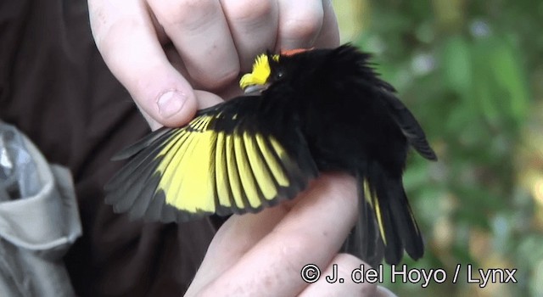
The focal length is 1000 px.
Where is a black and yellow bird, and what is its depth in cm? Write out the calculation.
Position in the image: (286, 149)
Endpoints: (110, 180), (423, 139)
Apparent size = √((423 - 110)² + (180 - 139)²) = 316 px
Real size ≈ 12.5 cm
Depth = focal length × real size / apparent size = 1000 × 12.5 / 316 = 39.6 cm
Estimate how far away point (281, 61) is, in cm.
41.6
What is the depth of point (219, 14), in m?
0.439
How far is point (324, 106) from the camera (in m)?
0.395
